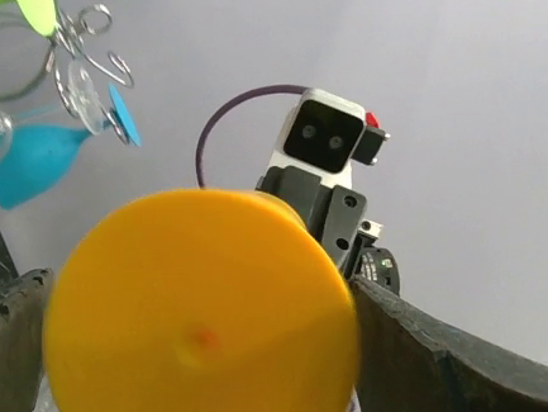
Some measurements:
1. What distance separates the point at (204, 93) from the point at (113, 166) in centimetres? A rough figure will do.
19 centimetres.
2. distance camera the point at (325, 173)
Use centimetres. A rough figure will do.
36 centimetres.
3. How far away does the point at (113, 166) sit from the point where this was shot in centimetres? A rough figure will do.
84 centimetres.
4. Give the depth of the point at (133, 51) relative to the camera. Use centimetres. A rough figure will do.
81 centimetres.
